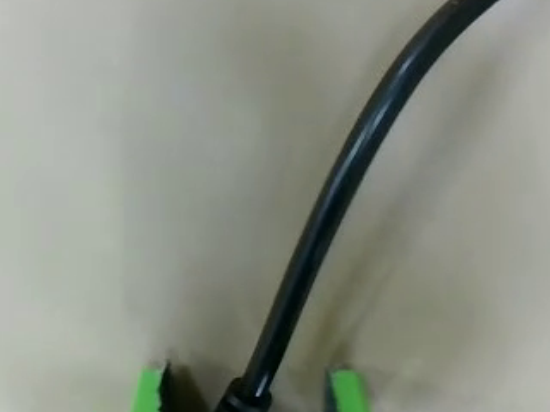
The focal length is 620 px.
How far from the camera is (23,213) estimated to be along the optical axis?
0.482 ft

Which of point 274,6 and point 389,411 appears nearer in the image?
point 274,6

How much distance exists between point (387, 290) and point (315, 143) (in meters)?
0.04

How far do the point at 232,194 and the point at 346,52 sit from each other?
4.2cm

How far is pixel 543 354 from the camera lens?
0.498ft

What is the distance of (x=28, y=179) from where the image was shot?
0.14 meters

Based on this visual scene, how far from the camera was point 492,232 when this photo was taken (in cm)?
14.5

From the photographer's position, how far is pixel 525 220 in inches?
5.69

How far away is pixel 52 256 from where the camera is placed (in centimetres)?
14.9

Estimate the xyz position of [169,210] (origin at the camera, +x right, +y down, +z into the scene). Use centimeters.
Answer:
(-2.5, 0.1, 14.6)

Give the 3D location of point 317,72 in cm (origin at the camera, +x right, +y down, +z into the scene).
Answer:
(1.0, -3.0, 13.8)

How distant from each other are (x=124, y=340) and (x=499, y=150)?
4.09 inches

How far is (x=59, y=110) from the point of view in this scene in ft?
0.46

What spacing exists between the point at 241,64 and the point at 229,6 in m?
0.01

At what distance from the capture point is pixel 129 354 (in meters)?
0.15
